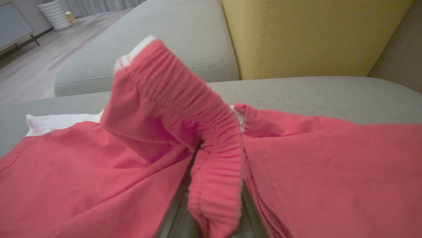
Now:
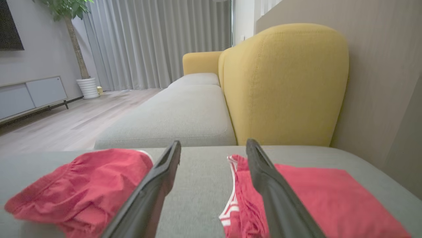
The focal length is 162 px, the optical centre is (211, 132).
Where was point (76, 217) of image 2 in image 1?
out of view
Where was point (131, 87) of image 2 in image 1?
[107, 8]
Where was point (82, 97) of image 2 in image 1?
[52, 28]
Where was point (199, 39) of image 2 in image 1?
out of view
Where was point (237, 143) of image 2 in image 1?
[240, 76]
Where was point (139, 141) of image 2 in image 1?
[106, 81]
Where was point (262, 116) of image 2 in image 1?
[282, 28]
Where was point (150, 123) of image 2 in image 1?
[117, 53]
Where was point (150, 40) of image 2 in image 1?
out of view
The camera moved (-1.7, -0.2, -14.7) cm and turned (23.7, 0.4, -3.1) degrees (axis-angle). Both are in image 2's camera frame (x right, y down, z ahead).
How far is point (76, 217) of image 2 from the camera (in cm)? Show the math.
In image 1: out of view, so can't triangulate
Depth by eye ≈ 20.5 cm
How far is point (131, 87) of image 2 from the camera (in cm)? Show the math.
In image 1: (107, 8)
Lens distortion: too large to triangulate
Depth by eye ≈ 378.8 cm
